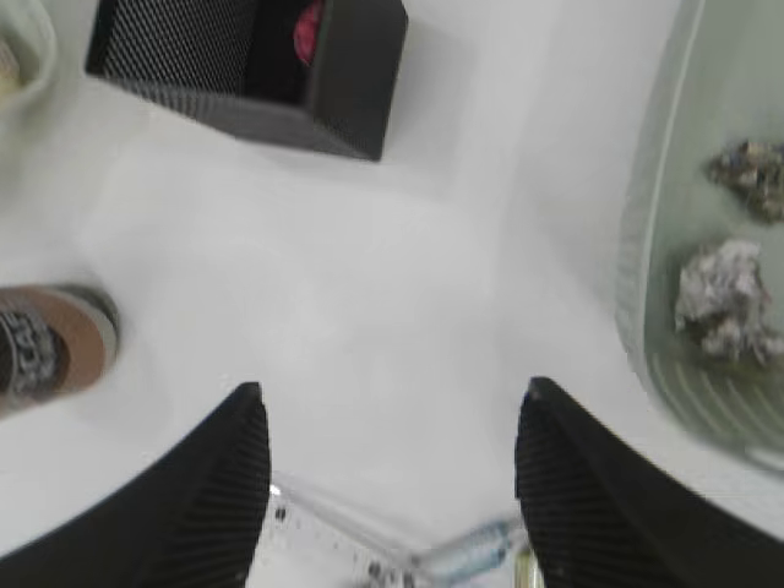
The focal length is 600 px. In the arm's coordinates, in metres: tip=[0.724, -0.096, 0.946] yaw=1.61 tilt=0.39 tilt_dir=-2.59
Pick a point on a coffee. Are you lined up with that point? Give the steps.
Coffee: pixel (49, 337)
Going straight down, the gripper lands at: (448, 295)
Offset right in the image: about -0.162 m
Offset up in the image: about -0.015 m
Image right, in the arm's axes = (cos(yaw), sin(yaw)) = (cos(1.61), sin(1.61)) = (-0.039, 0.999)
Image up, in the arm's axes = (-sin(yaw), cos(yaw)) = (-0.999, -0.039)
Move = offset right * image right + offset up * image up = -0.162 * (-0.039, 0.999) + (-0.015) * (-0.999, -0.039) = (0.021, -0.161) m
Goal = tip + move = (0.724, -0.096) + (0.021, -0.161) = (0.745, -0.257) m
Length of the move = sqrt(0.021^2 + (-0.161)^2) = 0.162 m
Lined up (within 0.02 m)? 0.162 >= 0.02, so no
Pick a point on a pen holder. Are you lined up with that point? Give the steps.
Pen holder: pixel (246, 63)
Going straight down, the gripper lands at: (448, 295)
Offset right in the image: about -0.095 m
Offset up in the image: about 0.107 m
Image right, in the arm's axes = (cos(yaw), sin(yaw)) = (cos(1.61), sin(1.61)) = (-0.039, 0.999)
Image up, in the arm's axes = (-sin(yaw), cos(yaw)) = (-0.999, -0.039)
Move = offset right * image right + offset up * image up = -0.095 * (-0.039, 0.999) + 0.107 * (-0.999, -0.039) = (-0.103, -0.099) m
Goal = tip + move = (0.724, -0.096) + (-0.103, -0.099) = (0.621, -0.195) m
Length of the move = sqrt((-0.103)^2 + (-0.099)^2) = 0.143 m
Lined up (within 0.02 m)? 0.143 >= 0.02, so no
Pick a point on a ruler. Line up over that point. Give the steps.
Ruler: pixel (332, 544)
Going straight down, the gripper lands at: (448, 295)
Offset right in the image: about -0.053 m
Offset up in the image: about -0.116 m
Image right, in the arm's axes = (cos(yaw), sin(yaw)) = (cos(1.61), sin(1.61)) = (-0.039, 0.999)
Image up, in the arm's axes = (-sin(yaw), cos(yaw)) = (-0.999, -0.039)
Move = offset right * image right + offset up * image up = -0.053 * (-0.039, 0.999) + (-0.116) * (-0.999, -0.039) = (0.118, -0.048) m
Goal = tip + move = (0.724, -0.096) + (0.118, -0.048) = (0.842, -0.144) m
Length of the move = sqrt(0.118^2 + (-0.048)^2) = 0.127 m
Lined up already (within 0.02 m)? 0.127 >= 0.02, so no
